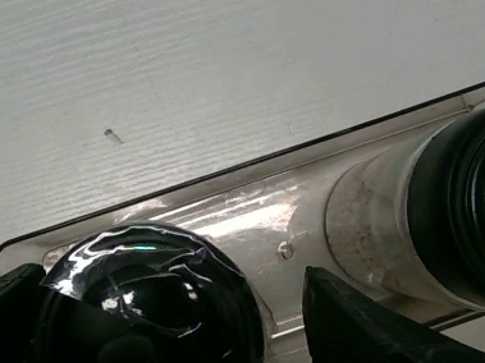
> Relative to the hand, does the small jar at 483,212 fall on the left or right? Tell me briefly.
Horizontally, the small jar at 483,212 is offset from the gripper to the right.
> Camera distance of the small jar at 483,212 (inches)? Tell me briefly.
The z-distance from the camera to the small jar at 483,212 is 5.1 inches.
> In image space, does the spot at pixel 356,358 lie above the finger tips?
No.
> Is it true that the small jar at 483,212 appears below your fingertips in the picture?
No.
